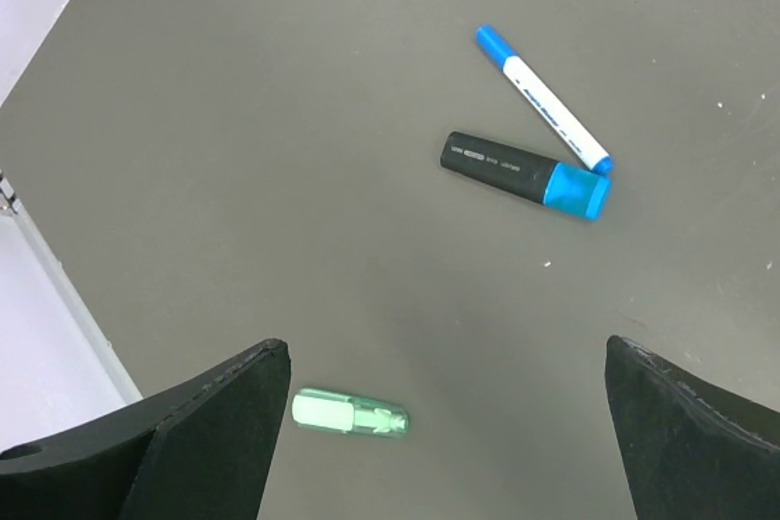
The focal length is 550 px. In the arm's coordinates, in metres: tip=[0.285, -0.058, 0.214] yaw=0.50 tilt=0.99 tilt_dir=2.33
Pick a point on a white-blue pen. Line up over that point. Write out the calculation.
White-blue pen: at (499, 51)
Going straight down, the gripper lands at: (569, 334)
Error right in the image ~ -0.036 m
Error up in the image ~ 0.176 m
Image right, in the arm's axes = (cos(yaw), sin(yaw)) = (cos(0.50), sin(0.50)) = (0.878, 0.479)
Image up, in the arm's axes = (-sin(yaw), cos(yaw)) = (-0.479, 0.878)
Move = error right * image right + error up * image up = -0.036 * (0.878, 0.479) + 0.176 * (-0.479, 0.878) = (-0.116, 0.137) m
New position = tip + move = (0.285, -0.058) + (-0.116, 0.137) = (0.169, 0.079) m
Distance to move = sqrt((-0.116)**2 + 0.137**2) = 0.180 m
Lined up before the move (within 0.02 m)? 0.180 >= 0.02, so no
